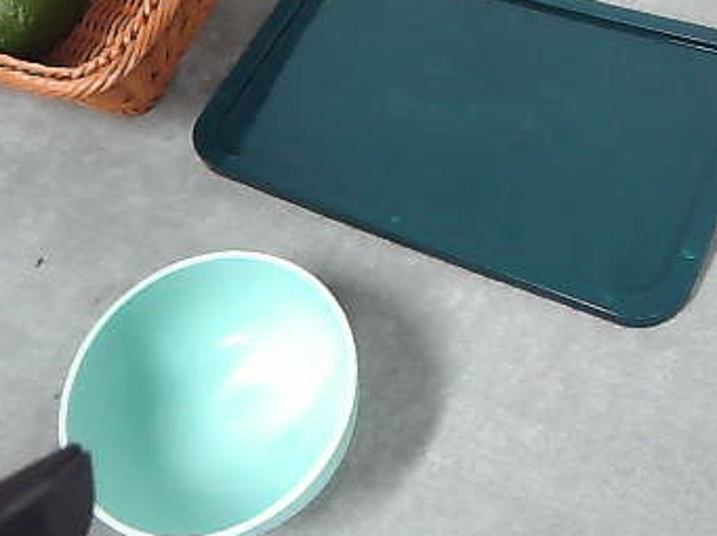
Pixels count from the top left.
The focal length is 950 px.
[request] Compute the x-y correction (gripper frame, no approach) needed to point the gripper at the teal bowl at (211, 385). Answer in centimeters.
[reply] It's 10.3 cm left and 14.0 cm down in the gripper's frame.
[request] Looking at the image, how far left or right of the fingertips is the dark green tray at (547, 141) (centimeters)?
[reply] Roughly 5.2 cm right.
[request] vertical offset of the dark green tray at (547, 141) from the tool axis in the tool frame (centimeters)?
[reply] Go 4.8 cm down.
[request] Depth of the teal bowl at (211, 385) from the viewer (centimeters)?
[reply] 42.5 cm.
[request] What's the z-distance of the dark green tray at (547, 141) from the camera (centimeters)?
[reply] 46.2 cm from the camera.
